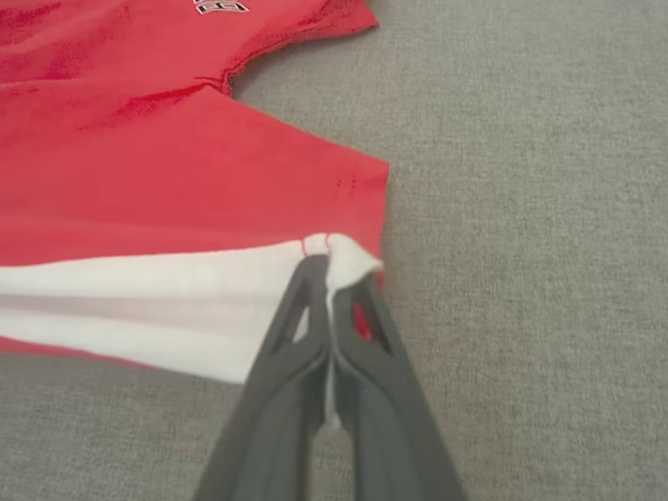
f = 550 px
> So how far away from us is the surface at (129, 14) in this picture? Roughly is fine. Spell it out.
Three hundred nine millimetres.
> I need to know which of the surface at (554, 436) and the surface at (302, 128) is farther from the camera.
The surface at (302, 128).
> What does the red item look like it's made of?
It looks like it's made of soft fabric.
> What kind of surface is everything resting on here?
A plain grey, fabric-like surface
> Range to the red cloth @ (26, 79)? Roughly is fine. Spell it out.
Two hundred eighty millimetres.
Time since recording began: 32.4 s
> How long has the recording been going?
The recording has been going for 32.4 seconds.
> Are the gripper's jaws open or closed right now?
Closed, pinching some fabric
